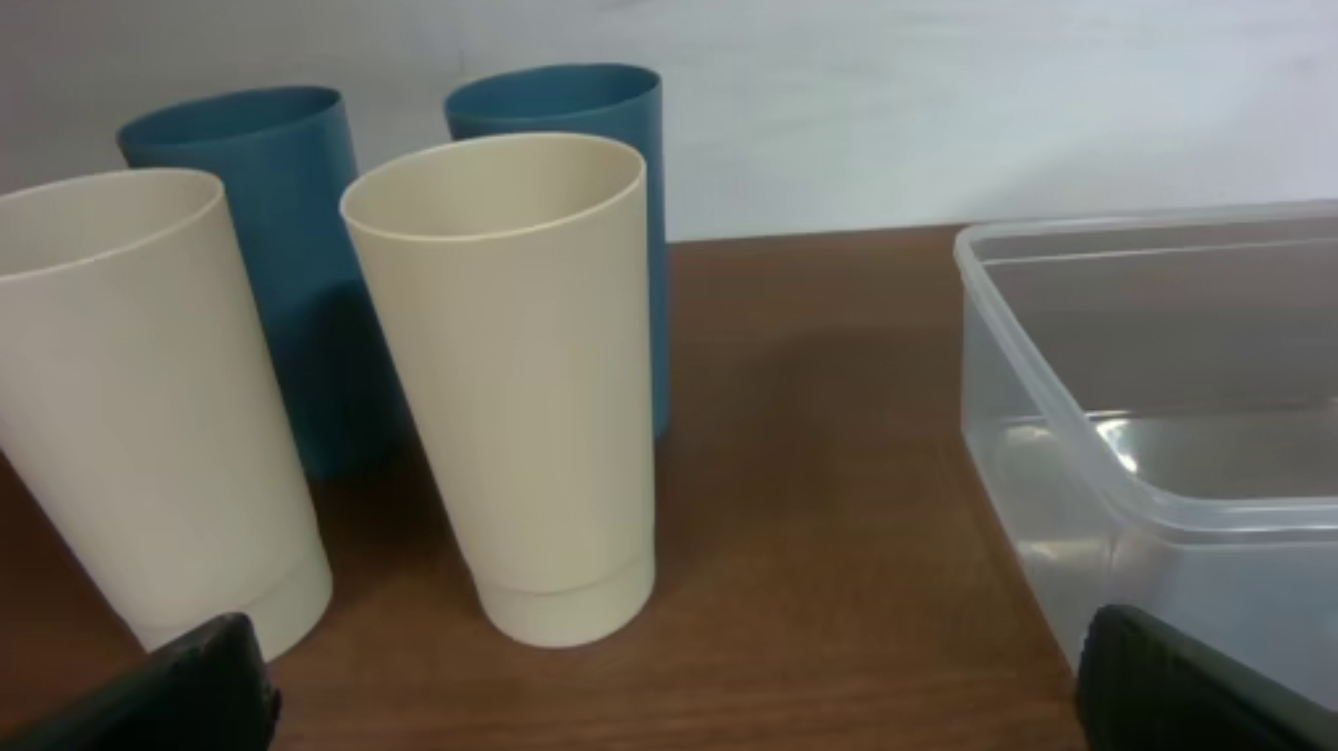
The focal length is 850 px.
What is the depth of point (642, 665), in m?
0.301
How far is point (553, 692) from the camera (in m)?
0.294
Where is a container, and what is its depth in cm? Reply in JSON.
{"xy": [1242, 393], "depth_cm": 39.2}
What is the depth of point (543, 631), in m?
0.308
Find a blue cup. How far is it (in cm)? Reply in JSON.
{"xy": [276, 168], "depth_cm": 33.2}
